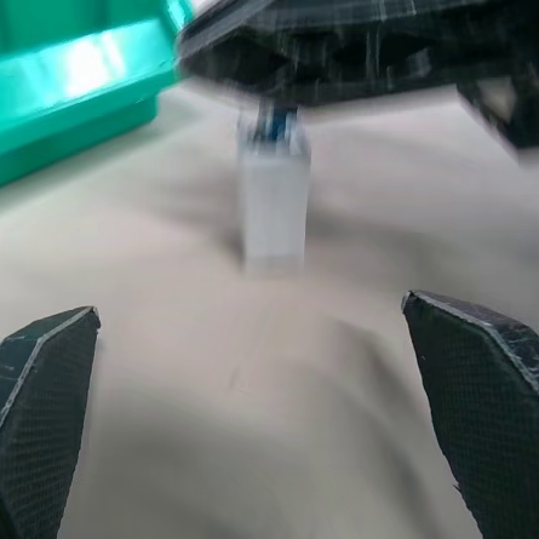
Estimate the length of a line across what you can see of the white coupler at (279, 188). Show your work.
True size ≈ 1.8 cm
Endpoints: (239, 188), (308, 188)
Size in the image = 308 - 239 = 69 px
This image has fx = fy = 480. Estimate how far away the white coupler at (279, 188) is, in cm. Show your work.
Depth = focal length * true size / size in the image = 480 * 1.8 / 69 = 12.5 cm
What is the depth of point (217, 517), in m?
0.086
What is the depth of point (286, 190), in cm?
12.3
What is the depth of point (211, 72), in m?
0.103
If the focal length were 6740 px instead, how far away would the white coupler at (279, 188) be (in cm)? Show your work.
Depth = focal length * true size / size in the image = 6740 * 1.8 / 69 = 175.8 cm
